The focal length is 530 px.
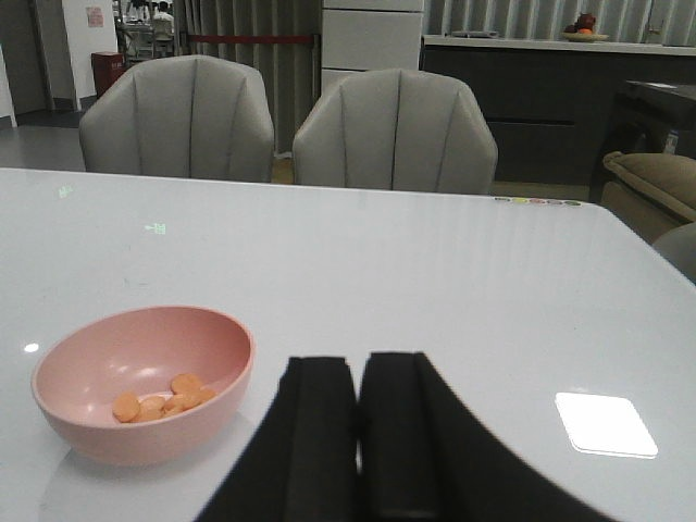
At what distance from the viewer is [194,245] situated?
0.667 meters

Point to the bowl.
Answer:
(147, 430)

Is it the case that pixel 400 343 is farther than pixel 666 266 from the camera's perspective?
No

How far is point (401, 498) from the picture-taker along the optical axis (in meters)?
0.079

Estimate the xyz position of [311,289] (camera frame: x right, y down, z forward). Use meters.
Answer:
(-0.036, 0.044, 0.570)

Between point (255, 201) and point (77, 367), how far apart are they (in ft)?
1.590

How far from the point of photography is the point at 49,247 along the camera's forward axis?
645 millimetres

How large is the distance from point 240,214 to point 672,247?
57.7 cm

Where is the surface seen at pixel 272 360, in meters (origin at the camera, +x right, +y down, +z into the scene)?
(-0.061, 0.094, 0.448)

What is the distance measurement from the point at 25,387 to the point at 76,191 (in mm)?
505

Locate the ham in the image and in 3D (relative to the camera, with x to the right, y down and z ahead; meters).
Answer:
(163, 400), at (-0.128, 0.108, 0.381)

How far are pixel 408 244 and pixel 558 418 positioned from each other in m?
0.333

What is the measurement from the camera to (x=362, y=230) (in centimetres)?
73.5

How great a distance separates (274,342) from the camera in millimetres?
475

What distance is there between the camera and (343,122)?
4.219 feet

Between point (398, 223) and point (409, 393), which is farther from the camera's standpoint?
point (398, 223)

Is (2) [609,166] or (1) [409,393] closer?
(1) [409,393]

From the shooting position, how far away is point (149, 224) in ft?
2.373

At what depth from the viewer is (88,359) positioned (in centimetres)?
38.1
